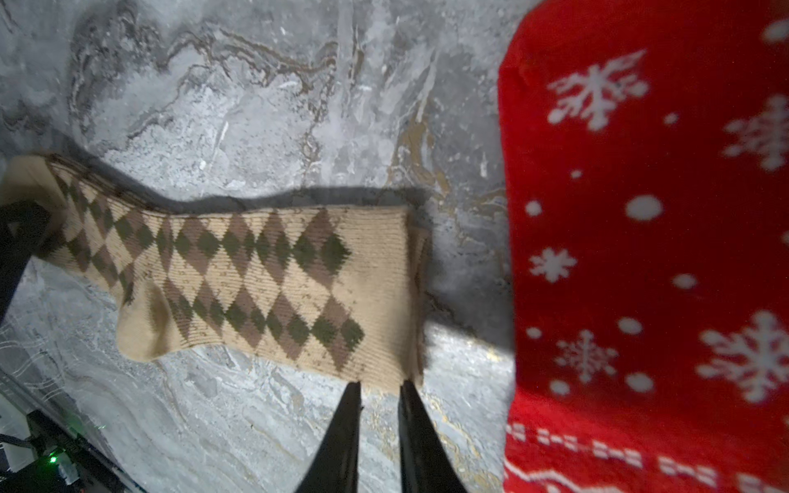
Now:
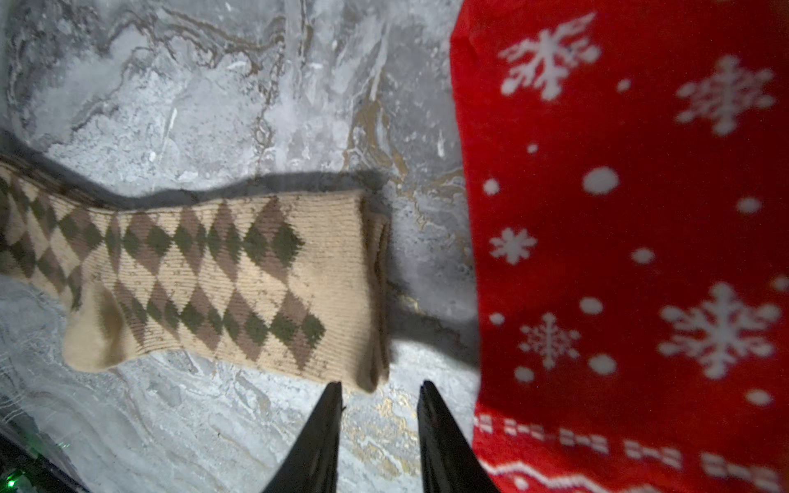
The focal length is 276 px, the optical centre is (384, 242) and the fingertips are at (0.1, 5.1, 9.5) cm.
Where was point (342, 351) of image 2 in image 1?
[381, 356]
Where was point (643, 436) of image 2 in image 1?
[678, 453]
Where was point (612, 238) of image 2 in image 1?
[653, 263]
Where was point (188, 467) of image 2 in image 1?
[220, 455]
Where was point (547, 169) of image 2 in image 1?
[590, 194]
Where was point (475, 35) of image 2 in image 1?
[525, 68]
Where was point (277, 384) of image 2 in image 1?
[312, 382]
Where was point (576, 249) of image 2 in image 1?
[617, 271]
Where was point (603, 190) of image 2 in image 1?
[646, 217]
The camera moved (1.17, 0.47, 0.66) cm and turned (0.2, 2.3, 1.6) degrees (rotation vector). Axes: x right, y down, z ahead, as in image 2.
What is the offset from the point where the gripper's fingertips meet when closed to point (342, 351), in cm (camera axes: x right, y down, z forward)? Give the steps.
In image 1: (381, 356)
Lens distortion: small
Corrected for the turn = (381, 356) rotated by (-0.2, -2.3, -1.6) degrees = (373, 357)
Parallax in x = 373 - 342 = 31 px
Pixels from centre = 373 - 384 = -11 px
Depth = (focal length * move right - pixels from centre * move ahead) / parallax = (276 * 1.17 - (-11) * 0.66) / 31 = (322.92 - (-7.26)) / 31 = 330.18 / 31 = 10.7 cm
Right of the camera: about -1.6 cm
Down from the camera: about 3.9 cm
From the fingertips = (right, down, depth) - fingertips = (-1.6, 3.9, 10.7) - (0.1, 5.1, 9.5) = (-1.7, -1.2, 1.2) cm
Between the fingers? maybe
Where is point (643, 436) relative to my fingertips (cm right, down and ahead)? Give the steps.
In image 1: (678, 453)
Lens distortion: small
Corrected for the turn = (678, 453) rotated by (-0.2, -2.3, -1.6) degrees = (661, 438)
Parallax in x = 661 - 643 = 18 px
Pixels from centre = 661 - 384 = 277 px
Depth = (focal length * move right - pixels from centre * move ahead) / parallax = (276 * 1.17 - 277 * 0.66) / 18 = (322.92 - 182.82) / 18 = 140.1 / 18 = 7.8 cm
Right of the camera: about 7.3 cm
Down from the camera: about 5.1 cm
From the fingertips = (right, down, depth) - fingertips = (7.3, 5.1, 7.8) - (0.1, 5.1, 9.5) = (7.2, 0.0, -1.7) cm
Between the fingers? no
